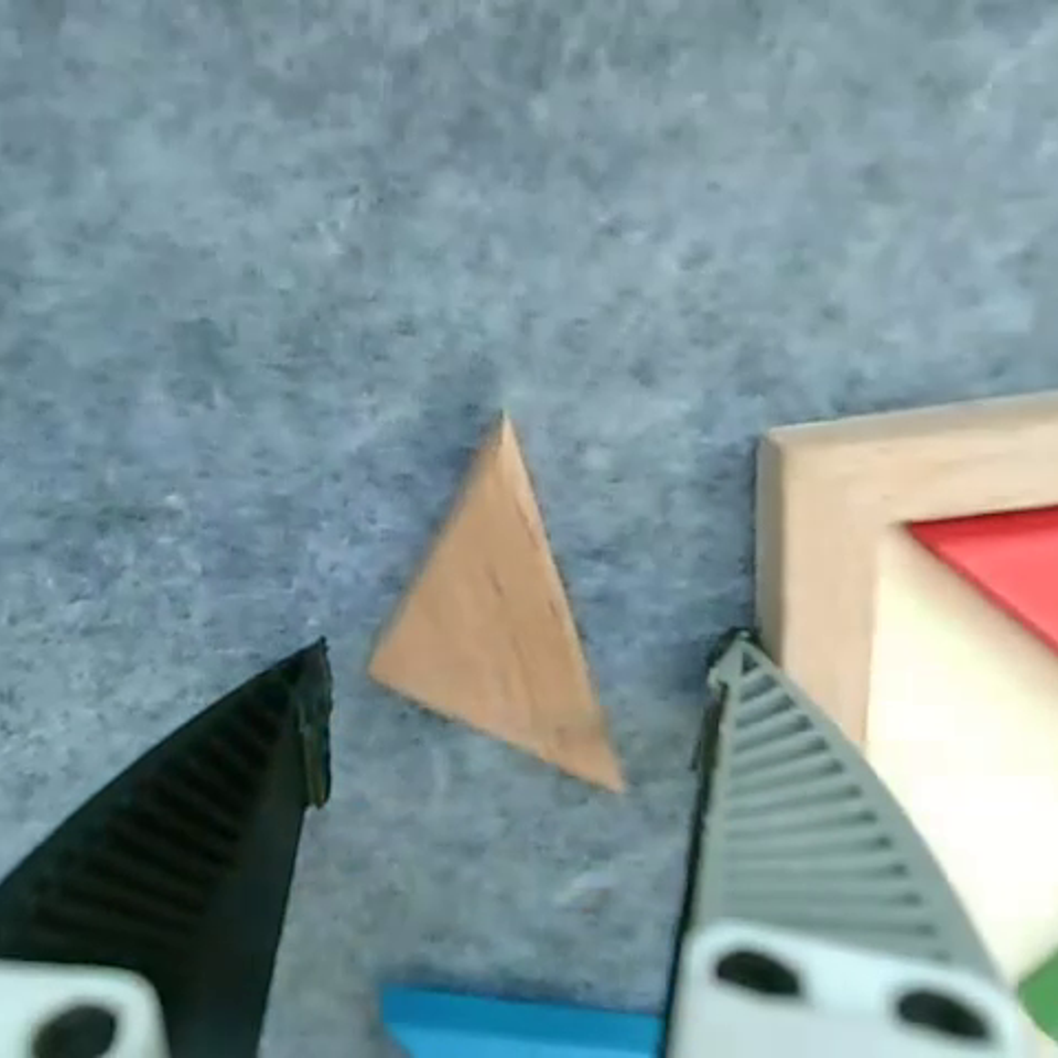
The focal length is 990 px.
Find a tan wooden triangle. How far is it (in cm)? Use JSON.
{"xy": [499, 620], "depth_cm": 11.1}
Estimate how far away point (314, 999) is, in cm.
14.3
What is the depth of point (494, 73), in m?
0.098
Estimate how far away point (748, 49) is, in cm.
9.7
